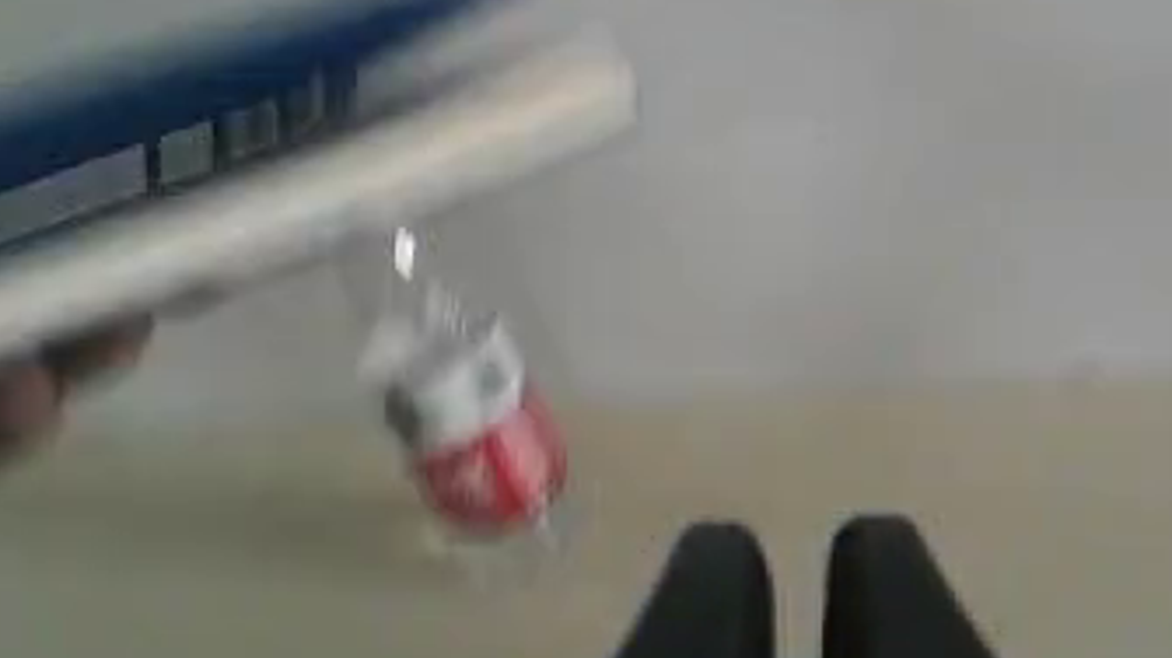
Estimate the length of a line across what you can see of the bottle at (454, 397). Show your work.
Actual size ≈ 6.5 cm
Edges: (389, 425), (525, 368)
Size in the image = √((525 − 389)² + (425 − 368)²) = 147 px
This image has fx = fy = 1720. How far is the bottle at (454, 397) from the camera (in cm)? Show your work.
Depth = focal length × actual size ÷ size in the image = 1720 × 6.5 ÷ 147 = 76.1 cm
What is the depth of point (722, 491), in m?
0.815
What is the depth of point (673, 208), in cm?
81.5
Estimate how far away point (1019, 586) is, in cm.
69.6
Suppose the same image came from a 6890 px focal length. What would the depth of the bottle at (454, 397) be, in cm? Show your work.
Depth = focal length × actual size ÷ size in the image = 6890 × 6.5 ÷ 147 = 304.7 cm
